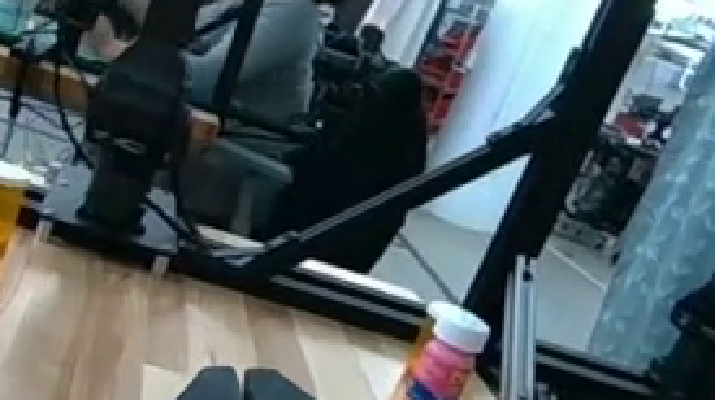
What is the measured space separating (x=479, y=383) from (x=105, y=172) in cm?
39.4

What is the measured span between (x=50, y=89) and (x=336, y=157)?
60.8 centimetres

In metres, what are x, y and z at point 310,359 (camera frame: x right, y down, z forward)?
(-0.040, 0.133, 0.700)

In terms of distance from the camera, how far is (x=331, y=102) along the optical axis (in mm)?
1824

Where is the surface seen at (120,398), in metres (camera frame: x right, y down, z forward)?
(-0.148, 0.125, 0.509)

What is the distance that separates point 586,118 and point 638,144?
14.469 feet

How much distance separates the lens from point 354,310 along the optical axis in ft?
2.71

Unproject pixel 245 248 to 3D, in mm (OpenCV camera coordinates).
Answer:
(-112, 48, 837)

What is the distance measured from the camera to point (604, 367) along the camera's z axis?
0.95 meters

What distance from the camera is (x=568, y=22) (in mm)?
4748

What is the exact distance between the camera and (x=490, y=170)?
816mm

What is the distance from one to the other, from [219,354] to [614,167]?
4664mm

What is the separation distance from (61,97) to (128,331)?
1193 mm

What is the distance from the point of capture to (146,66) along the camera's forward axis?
2.321ft

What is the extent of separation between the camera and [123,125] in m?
0.73

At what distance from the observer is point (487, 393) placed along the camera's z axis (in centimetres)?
78.7

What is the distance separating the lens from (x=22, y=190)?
64.9 centimetres

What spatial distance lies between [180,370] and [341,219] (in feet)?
0.89
